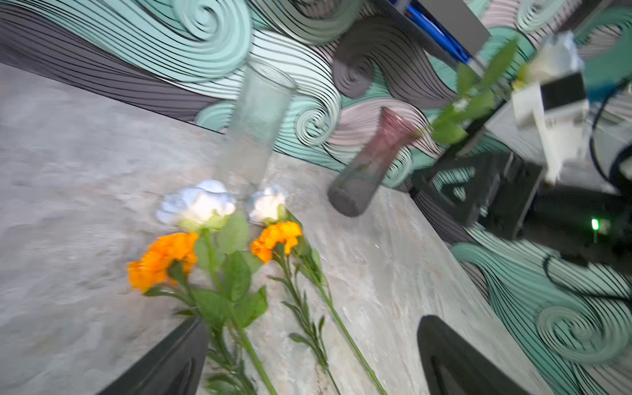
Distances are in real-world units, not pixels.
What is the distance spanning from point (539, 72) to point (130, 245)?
0.556 meters

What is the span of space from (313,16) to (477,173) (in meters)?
0.428

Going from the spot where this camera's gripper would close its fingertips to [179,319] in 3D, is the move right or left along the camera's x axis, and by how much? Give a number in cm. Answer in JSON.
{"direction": "left", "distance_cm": 14.3}

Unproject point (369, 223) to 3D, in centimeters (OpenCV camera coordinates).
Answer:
(14.7, 5.4, 56.6)

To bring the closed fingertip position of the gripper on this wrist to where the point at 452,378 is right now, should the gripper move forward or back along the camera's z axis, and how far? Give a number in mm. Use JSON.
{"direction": "back", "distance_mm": 20}

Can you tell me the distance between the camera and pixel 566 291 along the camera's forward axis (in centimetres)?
52.4

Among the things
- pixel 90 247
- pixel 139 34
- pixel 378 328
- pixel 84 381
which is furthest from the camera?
pixel 139 34

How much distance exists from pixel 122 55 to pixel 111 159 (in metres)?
0.218

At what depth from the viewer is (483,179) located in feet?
0.669

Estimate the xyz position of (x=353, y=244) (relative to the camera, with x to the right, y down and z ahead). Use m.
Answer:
(0.088, 0.086, 0.474)

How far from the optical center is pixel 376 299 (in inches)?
15.66

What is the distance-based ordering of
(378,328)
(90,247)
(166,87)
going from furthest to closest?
(166,87)
(378,328)
(90,247)

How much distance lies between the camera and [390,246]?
54.0cm

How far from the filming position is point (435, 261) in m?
0.606

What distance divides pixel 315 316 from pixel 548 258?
643 mm

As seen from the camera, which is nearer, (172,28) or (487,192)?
(487,192)

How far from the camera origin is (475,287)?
0.613m

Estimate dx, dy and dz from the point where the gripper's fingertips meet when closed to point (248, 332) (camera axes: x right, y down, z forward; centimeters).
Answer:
(-7.6, 9.6, 16.9)

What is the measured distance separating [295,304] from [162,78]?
478mm

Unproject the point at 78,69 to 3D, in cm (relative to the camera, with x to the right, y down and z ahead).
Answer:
(-42.9, -22.7, 40.6)

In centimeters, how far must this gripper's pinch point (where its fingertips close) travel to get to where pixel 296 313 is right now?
23.5

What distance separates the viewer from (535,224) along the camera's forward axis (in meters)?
0.196

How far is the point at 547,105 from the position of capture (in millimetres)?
214

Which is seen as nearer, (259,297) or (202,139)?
(259,297)

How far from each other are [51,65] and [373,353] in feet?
2.330

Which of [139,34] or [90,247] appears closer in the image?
[90,247]

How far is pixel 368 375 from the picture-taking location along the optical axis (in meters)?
0.297
